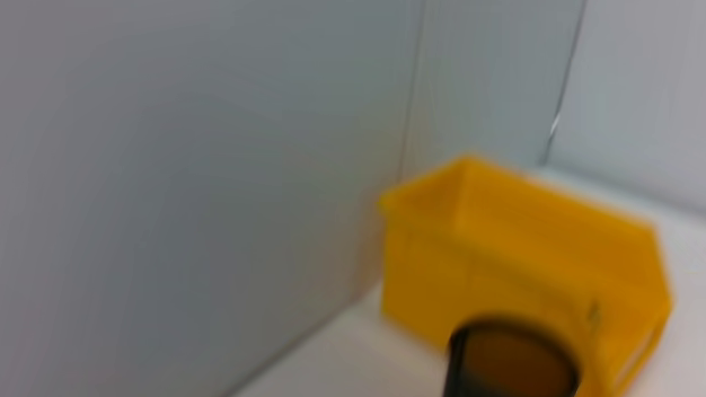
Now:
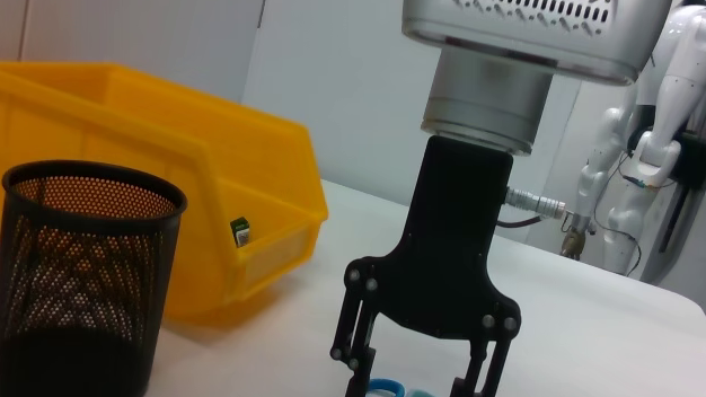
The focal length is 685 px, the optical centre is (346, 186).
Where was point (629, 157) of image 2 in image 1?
out of view
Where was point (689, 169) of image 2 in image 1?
out of view
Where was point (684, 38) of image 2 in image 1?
out of view
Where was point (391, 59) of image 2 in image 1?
out of view
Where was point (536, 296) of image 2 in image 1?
out of view
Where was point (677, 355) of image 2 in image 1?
out of view
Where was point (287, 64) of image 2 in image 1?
[601, 89]
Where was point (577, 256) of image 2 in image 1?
out of view
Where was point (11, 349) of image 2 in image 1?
out of view
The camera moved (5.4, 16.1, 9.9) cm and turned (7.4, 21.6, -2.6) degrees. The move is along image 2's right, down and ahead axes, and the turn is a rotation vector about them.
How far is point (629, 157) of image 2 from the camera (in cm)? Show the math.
Match in image 1: out of view, so can't triangulate
Estimated depth ~ 199.0 cm
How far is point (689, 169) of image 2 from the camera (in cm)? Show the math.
Match in image 1: out of view, so can't triangulate
Estimated depth ~ 195.0 cm
